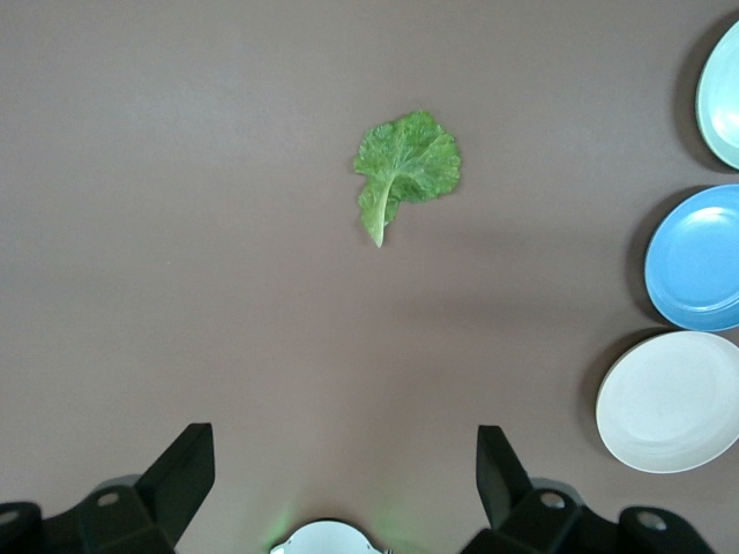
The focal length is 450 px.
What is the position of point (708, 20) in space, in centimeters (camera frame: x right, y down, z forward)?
(40.1, -31.4, 53.4)

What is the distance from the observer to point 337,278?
615 millimetres

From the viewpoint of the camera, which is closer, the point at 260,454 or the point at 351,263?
the point at 351,263

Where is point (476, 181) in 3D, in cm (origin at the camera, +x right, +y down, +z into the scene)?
(13.4, -13.1, 58.2)

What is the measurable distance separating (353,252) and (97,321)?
1.239 feet

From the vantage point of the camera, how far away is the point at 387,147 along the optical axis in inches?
22.17

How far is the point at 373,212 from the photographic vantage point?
0.579m

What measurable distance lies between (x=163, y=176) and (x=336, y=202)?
0.227 m

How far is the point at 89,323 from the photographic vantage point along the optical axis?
63.0 cm

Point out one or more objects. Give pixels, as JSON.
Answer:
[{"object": "mint plate", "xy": [722, 87]}]

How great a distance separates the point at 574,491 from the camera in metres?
0.702

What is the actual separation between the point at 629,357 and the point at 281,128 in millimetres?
569

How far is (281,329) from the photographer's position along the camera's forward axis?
24.92 inches

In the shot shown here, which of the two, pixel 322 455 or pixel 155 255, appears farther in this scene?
pixel 322 455

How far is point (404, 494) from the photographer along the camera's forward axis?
70.4 centimetres

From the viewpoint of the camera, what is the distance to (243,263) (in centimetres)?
60.9

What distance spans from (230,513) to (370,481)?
232 mm
